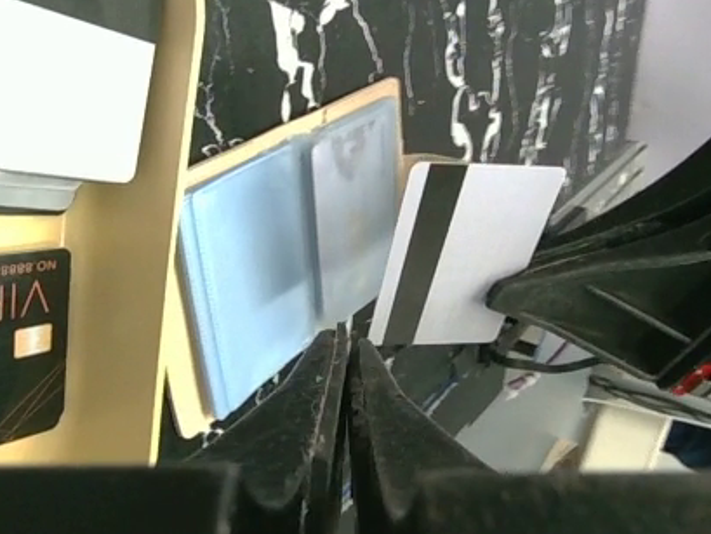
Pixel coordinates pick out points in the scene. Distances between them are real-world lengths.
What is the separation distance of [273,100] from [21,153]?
5.03 inches

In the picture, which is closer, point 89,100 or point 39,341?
point 89,100

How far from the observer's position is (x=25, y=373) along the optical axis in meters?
0.192

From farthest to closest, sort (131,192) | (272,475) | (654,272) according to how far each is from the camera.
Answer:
(654,272)
(131,192)
(272,475)

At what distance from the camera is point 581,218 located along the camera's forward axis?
2.115 feet

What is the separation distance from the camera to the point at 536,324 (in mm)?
260

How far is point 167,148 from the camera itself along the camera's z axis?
17.6cm

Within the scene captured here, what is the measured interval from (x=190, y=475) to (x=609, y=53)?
25.05 inches

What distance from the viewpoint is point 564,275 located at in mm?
249

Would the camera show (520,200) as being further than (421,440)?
Yes

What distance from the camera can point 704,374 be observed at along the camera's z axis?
0.862ft

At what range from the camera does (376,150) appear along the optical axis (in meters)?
0.308

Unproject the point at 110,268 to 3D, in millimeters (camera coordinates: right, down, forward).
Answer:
(-70, 0, 194)

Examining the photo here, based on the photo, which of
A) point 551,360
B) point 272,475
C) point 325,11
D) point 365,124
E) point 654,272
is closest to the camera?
point 272,475

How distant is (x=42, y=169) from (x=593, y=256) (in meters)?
0.186

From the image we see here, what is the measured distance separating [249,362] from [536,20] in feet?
1.013

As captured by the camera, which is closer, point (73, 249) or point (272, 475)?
point (272, 475)

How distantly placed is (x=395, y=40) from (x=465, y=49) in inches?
2.89

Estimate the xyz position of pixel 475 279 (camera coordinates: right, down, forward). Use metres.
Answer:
(0.043, 0.004, 0.248)

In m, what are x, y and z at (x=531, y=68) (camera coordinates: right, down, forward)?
(0.119, -0.134, 0.460)

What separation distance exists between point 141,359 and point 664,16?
2.228 ft

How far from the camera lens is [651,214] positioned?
0.253 meters

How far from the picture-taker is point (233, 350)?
0.264 metres
